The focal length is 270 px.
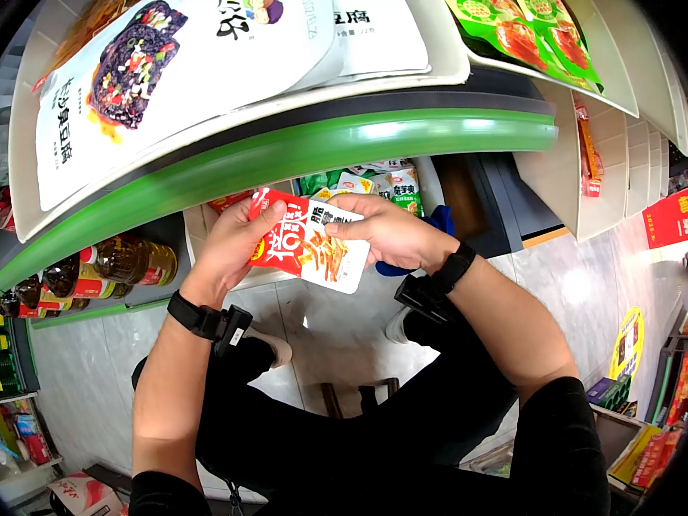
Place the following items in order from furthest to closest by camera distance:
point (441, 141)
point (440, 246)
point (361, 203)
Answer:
1. point (361, 203)
2. point (440, 246)
3. point (441, 141)

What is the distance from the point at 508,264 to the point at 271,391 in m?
0.874

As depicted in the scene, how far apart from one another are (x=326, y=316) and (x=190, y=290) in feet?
1.734

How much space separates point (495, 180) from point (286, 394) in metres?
0.760

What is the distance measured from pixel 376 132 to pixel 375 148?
14 millimetres

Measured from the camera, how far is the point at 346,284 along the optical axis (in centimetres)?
30.3

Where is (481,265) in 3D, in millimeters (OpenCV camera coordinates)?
(144, 8, 250)

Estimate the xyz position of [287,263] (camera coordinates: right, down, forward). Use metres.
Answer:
(-0.061, 0.006, 0.285)

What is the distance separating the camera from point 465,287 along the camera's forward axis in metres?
0.260

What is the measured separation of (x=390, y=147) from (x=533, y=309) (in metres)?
0.216

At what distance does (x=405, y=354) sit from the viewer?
742 mm

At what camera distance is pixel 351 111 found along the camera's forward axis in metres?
0.163

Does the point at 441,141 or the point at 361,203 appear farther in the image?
the point at 361,203

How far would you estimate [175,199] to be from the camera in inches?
6.97

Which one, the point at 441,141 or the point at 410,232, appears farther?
the point at 410,232

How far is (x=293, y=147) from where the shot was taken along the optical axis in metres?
0.174

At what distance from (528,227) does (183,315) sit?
51.3 cm

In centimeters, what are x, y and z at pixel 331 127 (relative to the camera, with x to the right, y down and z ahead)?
(-0.8, -9.1, 16.9)

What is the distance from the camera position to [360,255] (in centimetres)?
30.8

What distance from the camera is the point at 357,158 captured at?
0.635 ft

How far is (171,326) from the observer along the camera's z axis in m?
0.239

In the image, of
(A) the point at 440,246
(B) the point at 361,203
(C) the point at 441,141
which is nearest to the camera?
(C) the point at 441,141
